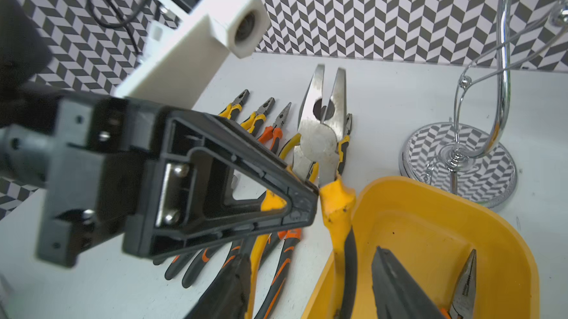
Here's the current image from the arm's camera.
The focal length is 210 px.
Camera view: the box seen at (x=441, y=227) left or right of the gripper?
[1] right
[2] left
1
How far forward until the jaws are level with the box seen at (x=441, y=227)?
[1] 23.1 centimeters
[2] 12.6 centimeters
2
